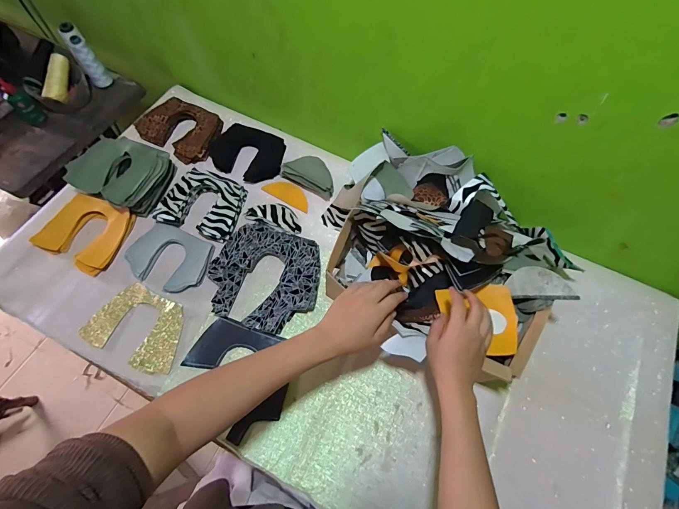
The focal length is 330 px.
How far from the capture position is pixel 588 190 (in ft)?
1.799

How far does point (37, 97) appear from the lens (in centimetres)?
75.2

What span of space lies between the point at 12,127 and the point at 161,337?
2.097 feet

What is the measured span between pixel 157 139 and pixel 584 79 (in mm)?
793

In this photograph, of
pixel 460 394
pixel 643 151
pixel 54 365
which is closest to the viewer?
pixel 460 394

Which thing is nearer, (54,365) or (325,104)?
(325,104)

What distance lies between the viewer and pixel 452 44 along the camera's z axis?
18.42 inches

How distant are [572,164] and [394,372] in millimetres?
443

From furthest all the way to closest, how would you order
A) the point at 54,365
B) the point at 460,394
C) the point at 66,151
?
the point at 54,365, the point at 66,151, the point at 460,394

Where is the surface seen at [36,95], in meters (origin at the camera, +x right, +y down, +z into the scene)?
(-0.681, -0.357, 0.749)

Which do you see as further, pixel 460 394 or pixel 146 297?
pixel 146 297

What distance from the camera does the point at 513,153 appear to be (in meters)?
0.550

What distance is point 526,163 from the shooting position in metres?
0.558

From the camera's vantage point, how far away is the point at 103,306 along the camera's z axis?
605mm

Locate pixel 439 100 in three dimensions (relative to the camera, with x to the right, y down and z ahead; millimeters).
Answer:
(162, -251, 540)

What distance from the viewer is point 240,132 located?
76.3cm

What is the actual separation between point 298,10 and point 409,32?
0.616 ft

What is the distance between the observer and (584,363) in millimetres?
582

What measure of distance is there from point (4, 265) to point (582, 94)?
3.234 feet

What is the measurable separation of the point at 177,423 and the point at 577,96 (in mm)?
615

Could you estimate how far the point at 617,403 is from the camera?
1.799 ft

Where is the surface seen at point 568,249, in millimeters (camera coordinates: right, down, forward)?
(454, -10, 660)
